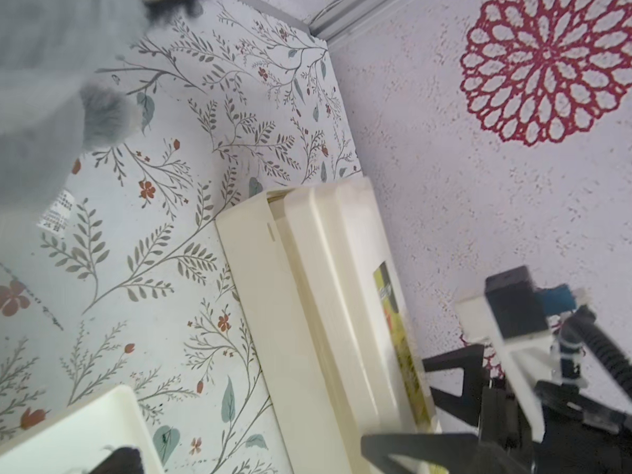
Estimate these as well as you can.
[INFO] point (151,404) distance from viewpoint: 0.24 m
[INFO] which nearer point (224,215) or point (543,339): Point (543,339)
[INFO] front-most of point (412,51), point (555,111): Point (555,111)
[INFO] distance camera to point (304,135): 0.48 m
[INFO] sensor-to-point (617,68) distance: 0.45 m
[INFO] range point (151,404) to point (224,215): 0.15 m
